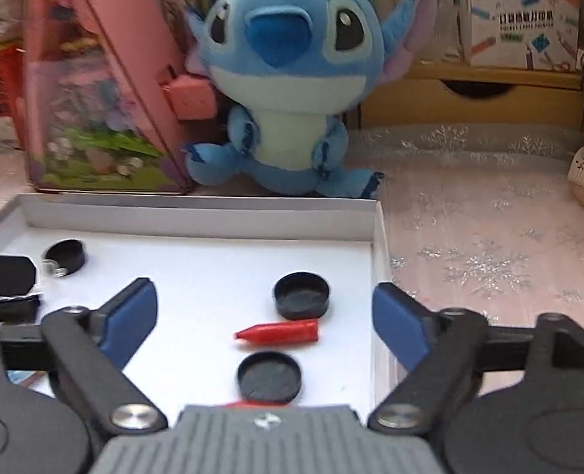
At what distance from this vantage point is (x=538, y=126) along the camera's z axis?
395mm

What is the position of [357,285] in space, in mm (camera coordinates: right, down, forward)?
(41, 31, 286)

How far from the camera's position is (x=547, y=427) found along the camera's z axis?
5.3 cm

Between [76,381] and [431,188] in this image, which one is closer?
[76,381]

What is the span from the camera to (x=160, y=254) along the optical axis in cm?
32.1

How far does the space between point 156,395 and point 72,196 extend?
0.677 feet

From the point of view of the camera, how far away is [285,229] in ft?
1.06

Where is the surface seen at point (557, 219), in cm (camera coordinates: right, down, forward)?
(21.7, -0.8, 32.6)

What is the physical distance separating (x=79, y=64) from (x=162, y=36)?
87 millimetres

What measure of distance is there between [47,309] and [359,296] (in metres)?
0.21

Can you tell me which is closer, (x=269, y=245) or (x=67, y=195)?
(x=269, y=245)

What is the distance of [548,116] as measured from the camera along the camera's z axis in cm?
38.9

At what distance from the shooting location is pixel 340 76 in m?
0.32

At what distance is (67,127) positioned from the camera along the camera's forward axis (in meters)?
0.39

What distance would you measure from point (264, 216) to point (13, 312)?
7.40 inches

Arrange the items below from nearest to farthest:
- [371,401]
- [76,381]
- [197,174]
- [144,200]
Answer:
1. [76,381]
2. [371,401]
3. [144,200]
4. [197,174]

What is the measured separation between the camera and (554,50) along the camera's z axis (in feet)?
1.20

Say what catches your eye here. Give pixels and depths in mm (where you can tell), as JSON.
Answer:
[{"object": "blue plush", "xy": [284, 82], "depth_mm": 317}, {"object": "bench", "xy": [549, 277], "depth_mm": 276}, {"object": "red crayon", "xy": [278, 333], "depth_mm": 246}, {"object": "tray", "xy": [372, 225]}]
